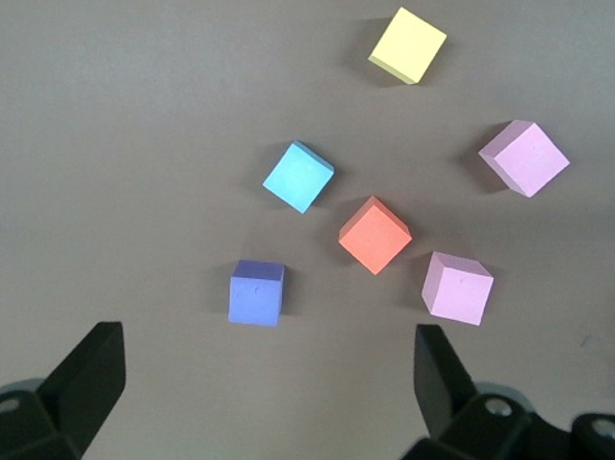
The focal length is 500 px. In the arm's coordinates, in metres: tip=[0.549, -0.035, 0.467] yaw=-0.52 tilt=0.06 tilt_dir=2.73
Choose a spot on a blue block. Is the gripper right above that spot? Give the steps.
Blue block: pixel (300, 173)
Spot straight below the gripper: (312, 186)
Offset right in the picture ≈ -0.013 m
Offset up in the picture ≈ 0.015 m
Picture right, in the arm's axes = (cos(yaw), sin(yaw)) = (cos(-0.52), sin(-0.52)) = (0.868, -0.497)
Picture up, in the arm's axes = (-sin(yaw), cos(yaw)) = (0.497, 0.868)
Move = offset right × picture right + offset up × picture up = -0.013 × (0.868, -0.497) + 0.015 × (0.497, 0.868) = (-0.004, 0.019) m
New position = tip + move = (0.549, -0.035) + (-0.004, 0.019) = (0.545, -0.016) m
Distance to move = √((-0.004)² + 0.019²) = 0.019 m
Lined up (within 0.02 m)? 0.019 < 0.02, so yes
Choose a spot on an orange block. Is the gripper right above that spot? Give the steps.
Orange block: pixel (374, 236)
Spot straight below the gripper: (312, 186)
Offset right in the picture ≈ 0.072 m
Offset up in the picture ≈ -0.060 m
Picture right, in the arm's axes = (cos(yaw), sin(yaw)) = (cos(-0.52), sin(-0.52)) = (0.868, -0.497)
Picture up, in the arm's axes = (-sin(yaw), cos(yaw)) = (0.497, 0.868)
Move = offset right × picture right + offset up × picture up = 0.072 × (0.868, -0.497) + (-0.060) × (0.497, 0.868) = (0.033, -0.088) m
New position = tip + move = (0.549, -0.035) + (0.033, -0.088) = (0.582, -0.123) m
Distance to move = √(0.033² + (-0.088)²) = 0.094 m
Lined up (within 0.02 m)? 0.094 ≥ 0.02, so no
